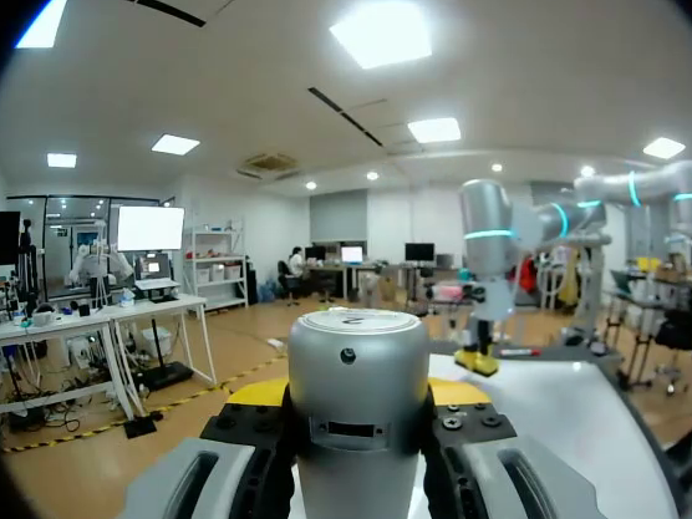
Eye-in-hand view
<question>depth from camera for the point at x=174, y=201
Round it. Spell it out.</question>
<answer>fourteen feet</answer>
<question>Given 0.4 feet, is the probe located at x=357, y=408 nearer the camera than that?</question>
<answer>yes</answer>
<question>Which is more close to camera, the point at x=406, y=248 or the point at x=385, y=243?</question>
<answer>the point at x=406, y=248</answer>
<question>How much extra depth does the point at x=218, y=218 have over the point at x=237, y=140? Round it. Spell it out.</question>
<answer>five feet</answer>
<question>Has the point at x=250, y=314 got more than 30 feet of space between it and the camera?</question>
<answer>no</answer>
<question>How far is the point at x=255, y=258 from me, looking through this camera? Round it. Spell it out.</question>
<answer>seventeen feet</answer>
